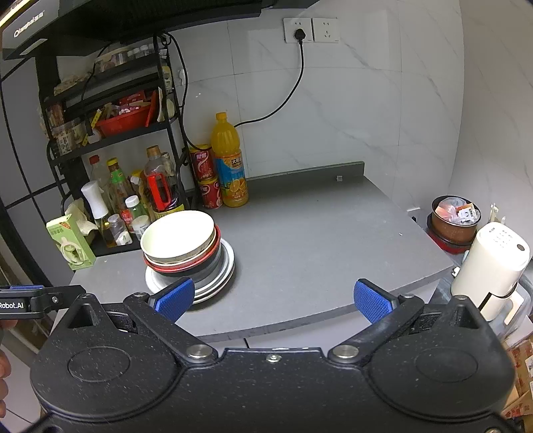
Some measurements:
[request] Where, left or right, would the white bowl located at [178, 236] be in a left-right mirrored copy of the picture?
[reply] right
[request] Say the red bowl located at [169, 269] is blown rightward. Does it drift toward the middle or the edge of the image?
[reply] the middle
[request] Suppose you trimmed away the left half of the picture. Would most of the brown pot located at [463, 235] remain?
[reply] yes
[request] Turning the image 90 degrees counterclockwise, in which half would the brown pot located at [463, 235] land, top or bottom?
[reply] top
